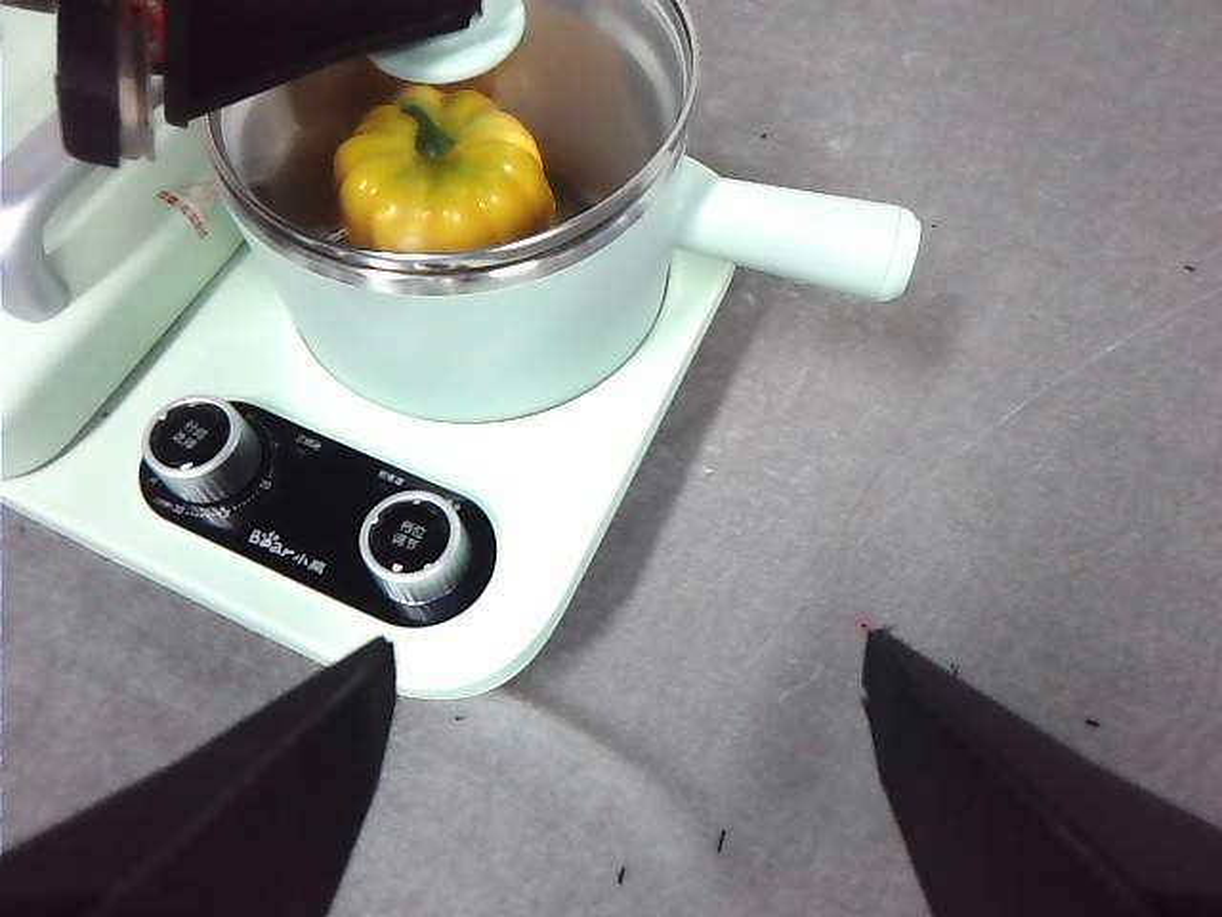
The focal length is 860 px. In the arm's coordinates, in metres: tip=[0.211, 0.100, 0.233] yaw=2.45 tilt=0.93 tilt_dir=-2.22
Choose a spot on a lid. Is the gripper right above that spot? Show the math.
Lid: at (273, 144)
Spot straight below the gripper: (649, 863)
Offset right in the picture ≈ -0.130 m
Offset up in the picture ≈ 0.214 m
Picture right, in the arm's axes = (cos(yaw), sin(yaw)) = (cos(2.45), sin(2.45)) = (-0.770, 0.638)
Picture up, in the arm's axes = (-sin(yaw), cos(yaw)) = (-0.638, -0.770)
Move = offset right × picture right + offset up × picture up = -0.130 × (-0.770, 0.638) + 0.214 × (-0.638, -0.770) = (-0.036, -0.248) m
Goal = tip + move = (0.211, 0.100) + (-0.036, -0.248) = (0.175, -0.148) m
Length of the move = √((-0.036)² + (-0.248)²) = 0.251 m
Lined up (within 0.02 m)? 0.251 ≥ 0.02, so no
